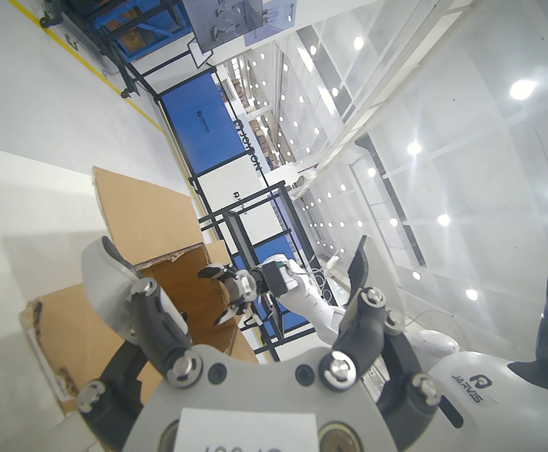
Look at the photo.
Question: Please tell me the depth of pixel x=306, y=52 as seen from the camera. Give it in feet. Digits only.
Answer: 15.0

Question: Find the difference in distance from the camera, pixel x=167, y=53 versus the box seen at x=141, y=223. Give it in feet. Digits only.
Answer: 7.7

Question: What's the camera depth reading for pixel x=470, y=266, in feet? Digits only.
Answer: 13.5

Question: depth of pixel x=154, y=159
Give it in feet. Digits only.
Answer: 7.9

